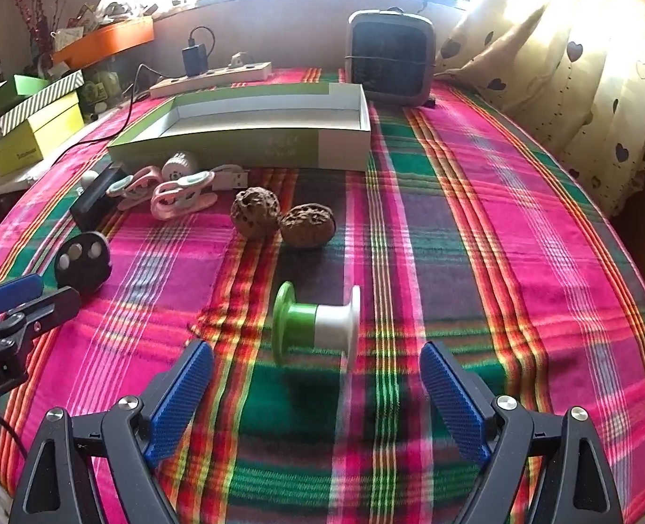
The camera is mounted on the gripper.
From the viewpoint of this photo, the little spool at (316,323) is 4.1 inches away.
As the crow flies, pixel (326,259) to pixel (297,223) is 1.0 inches.
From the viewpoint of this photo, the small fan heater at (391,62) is 11.6 inches away.
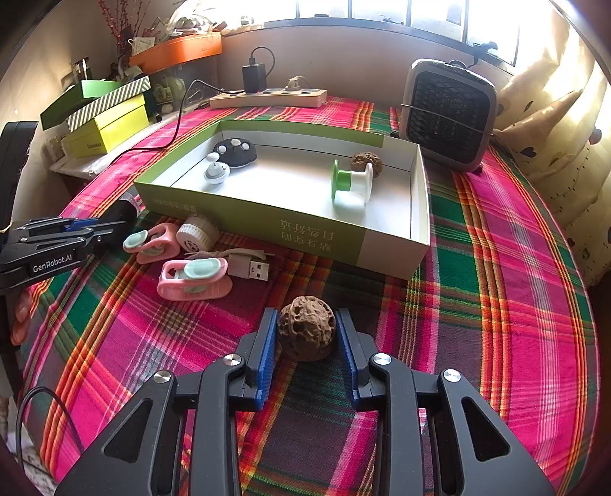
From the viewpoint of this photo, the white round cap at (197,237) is 5.5 inches away.
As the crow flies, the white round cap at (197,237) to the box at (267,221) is 1.8 inches.
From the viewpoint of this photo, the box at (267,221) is 5.7 inches away.
